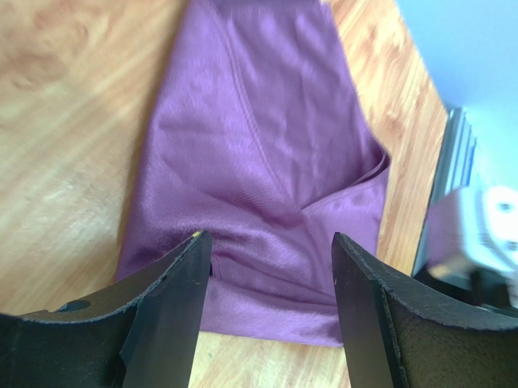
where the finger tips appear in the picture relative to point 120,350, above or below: above
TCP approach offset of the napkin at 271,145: 11 centimeters
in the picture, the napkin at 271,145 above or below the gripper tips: above
